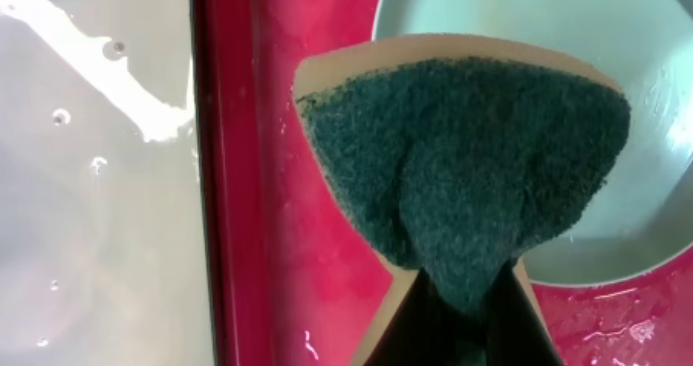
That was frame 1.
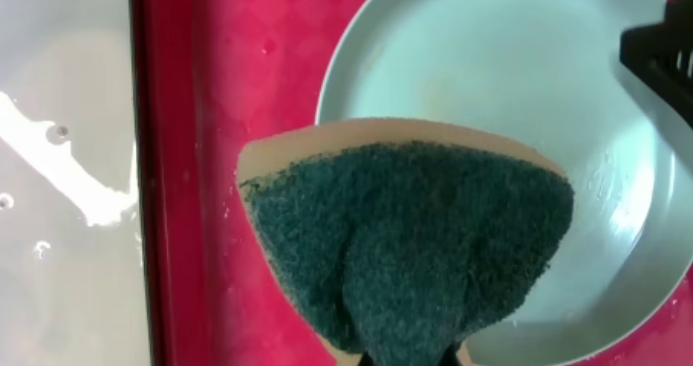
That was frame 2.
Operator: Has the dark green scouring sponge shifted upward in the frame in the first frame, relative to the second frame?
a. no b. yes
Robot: b
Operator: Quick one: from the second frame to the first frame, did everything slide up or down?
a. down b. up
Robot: b
